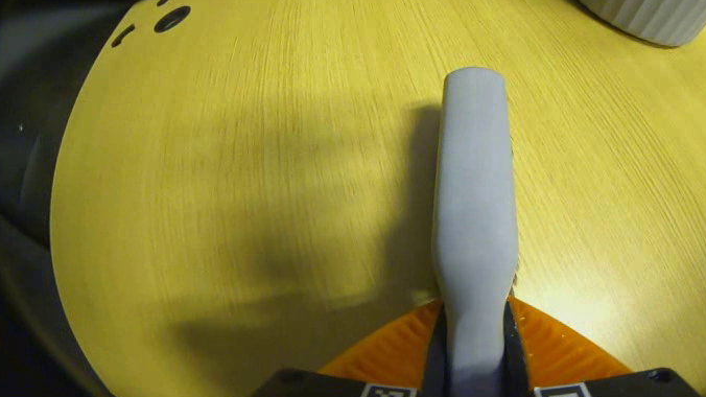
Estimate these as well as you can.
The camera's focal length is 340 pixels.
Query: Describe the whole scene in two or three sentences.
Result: A gripper with orange fingers is at the bottom of the view, with a long, smooth grey object between its fingers. Below is a yellowish wood-grain tabletop with a curved edge, and part of a pale ribbed container shows at the top right. Dark areas are visible beyond the table on the left.
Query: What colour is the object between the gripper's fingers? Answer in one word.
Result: Grey
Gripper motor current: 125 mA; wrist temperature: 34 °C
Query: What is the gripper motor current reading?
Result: The gripper motor current is 125 mA.
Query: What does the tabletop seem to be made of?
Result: It seems to be made of wood or a wood-look laminate.
Query: How far away from the viewer does the point located at (473, 187) sit? Reply in plain English.
Result: The camera is 12.4cm from the point located at (473, 187).
